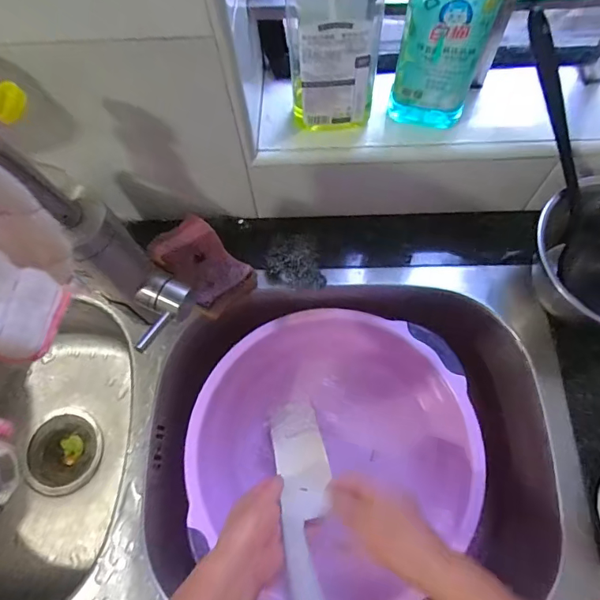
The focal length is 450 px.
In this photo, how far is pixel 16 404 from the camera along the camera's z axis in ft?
2.160

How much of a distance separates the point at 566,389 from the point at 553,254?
0.145 metres

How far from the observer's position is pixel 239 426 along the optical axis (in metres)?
0.595

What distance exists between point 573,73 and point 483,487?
18.18 inches

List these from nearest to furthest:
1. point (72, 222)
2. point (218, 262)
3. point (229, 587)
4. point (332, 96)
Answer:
point (72, 222) < point (229, 587) < point (332, 96) < point (218, 262)

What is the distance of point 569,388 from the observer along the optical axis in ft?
1.558

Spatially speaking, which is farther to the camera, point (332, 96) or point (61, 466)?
point (61, 466)

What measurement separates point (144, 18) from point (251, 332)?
35.2cm

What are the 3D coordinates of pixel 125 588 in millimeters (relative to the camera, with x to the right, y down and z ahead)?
(-163, 271, 421)

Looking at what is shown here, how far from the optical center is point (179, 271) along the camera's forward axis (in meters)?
0.506

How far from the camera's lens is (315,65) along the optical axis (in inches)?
15.80

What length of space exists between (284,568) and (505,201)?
0.480 m

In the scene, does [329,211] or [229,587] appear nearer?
[229,587]

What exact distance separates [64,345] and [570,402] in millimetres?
674

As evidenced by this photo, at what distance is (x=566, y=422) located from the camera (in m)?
0.460

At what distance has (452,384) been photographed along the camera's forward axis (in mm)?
520

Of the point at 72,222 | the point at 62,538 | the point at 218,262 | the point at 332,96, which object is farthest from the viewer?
the point at 62,538

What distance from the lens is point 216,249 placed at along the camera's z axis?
1.717 feet

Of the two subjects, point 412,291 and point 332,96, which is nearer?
point 332,96

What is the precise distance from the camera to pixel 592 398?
470 mm

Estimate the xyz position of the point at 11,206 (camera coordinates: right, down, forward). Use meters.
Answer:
(-0.153, -0.049, 0.237)

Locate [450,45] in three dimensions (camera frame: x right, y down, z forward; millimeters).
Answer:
(129, -218, 384)

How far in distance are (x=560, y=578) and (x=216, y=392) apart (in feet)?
1.280
